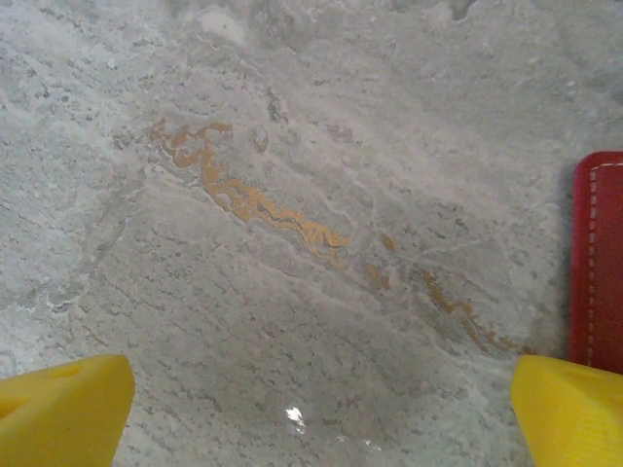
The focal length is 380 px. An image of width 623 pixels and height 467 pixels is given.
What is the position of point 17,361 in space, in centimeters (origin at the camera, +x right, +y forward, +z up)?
(-10.4, 13.1, -4.4)

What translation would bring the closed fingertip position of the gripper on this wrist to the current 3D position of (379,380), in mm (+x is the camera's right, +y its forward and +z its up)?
(16, 11, -5)

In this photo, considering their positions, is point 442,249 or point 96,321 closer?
point 442,249

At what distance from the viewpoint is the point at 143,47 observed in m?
0.122

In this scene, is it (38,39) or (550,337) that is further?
(38,39)

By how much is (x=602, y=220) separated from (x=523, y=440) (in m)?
0.058

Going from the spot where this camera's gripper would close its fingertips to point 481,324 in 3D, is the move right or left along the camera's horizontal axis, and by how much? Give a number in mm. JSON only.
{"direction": "right", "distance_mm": 41}

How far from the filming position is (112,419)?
0.086m

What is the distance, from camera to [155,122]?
12.1 centimetres

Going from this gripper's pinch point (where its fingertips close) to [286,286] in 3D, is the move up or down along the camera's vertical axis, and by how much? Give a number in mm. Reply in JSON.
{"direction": "up", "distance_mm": 20}

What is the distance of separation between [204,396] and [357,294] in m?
0.057

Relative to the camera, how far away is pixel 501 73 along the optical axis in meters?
0.098

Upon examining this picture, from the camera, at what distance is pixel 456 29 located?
3.96 inches

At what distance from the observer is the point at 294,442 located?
4.28 inches

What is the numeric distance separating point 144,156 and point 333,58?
6.6cm

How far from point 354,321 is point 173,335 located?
2.23 inches

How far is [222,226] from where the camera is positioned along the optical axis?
0.115 metres

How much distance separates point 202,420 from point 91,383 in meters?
0.046

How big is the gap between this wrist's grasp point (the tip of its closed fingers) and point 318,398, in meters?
0.018

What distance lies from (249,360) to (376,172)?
0.065m

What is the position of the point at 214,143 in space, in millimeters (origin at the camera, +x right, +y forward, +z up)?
(-31, 116, 28)

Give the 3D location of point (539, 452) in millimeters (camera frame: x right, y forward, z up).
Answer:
(49, 83, -48)

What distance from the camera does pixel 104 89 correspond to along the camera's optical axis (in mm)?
125

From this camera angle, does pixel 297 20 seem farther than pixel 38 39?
No

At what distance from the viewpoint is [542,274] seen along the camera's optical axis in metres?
0.095
